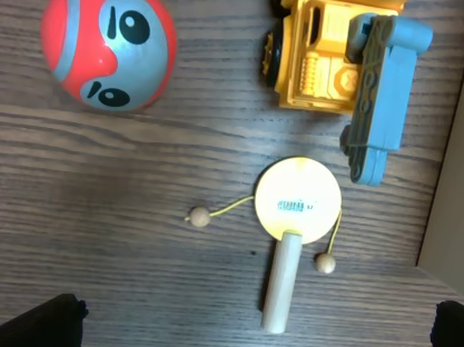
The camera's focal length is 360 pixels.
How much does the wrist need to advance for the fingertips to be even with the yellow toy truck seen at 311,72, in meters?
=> 0.088 meters.
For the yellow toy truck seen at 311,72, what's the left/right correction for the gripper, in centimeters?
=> Right by 2.2 centimeters.
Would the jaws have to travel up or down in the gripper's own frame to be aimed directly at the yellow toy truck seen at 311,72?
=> Up.
